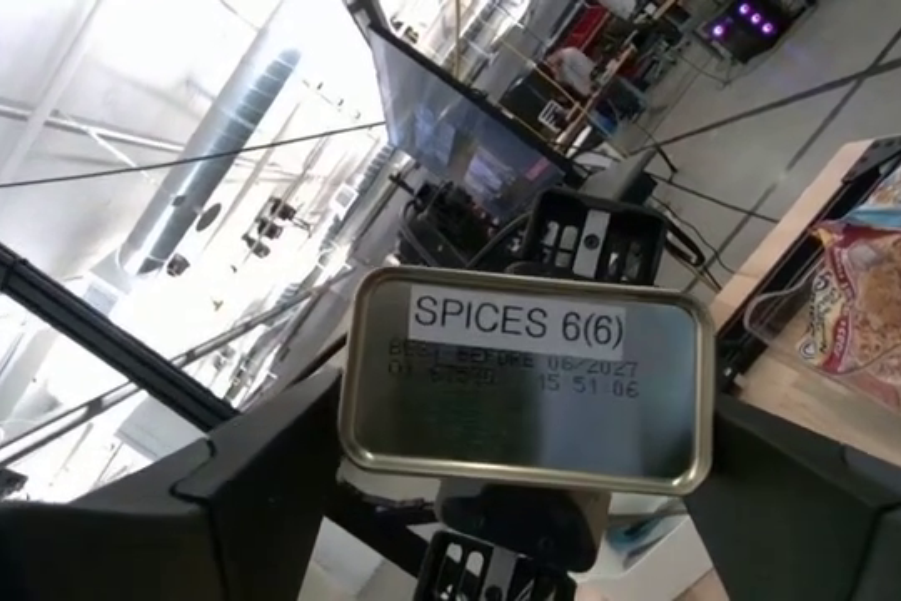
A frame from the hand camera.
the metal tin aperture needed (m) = 0.032
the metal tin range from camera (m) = 0.083
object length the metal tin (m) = 0.056
